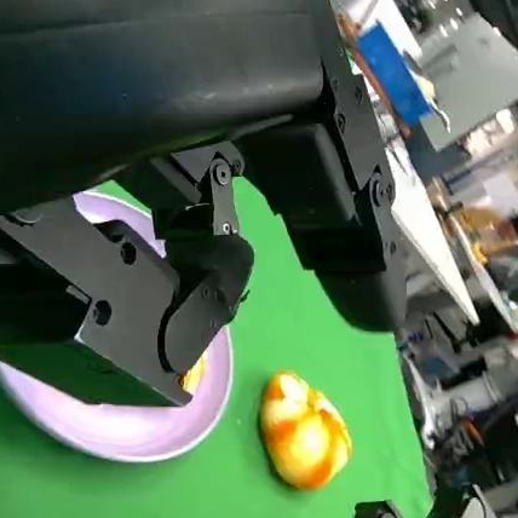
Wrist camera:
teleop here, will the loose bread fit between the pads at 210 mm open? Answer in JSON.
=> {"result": true}
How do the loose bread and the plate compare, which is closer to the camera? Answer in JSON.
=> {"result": "plate"}
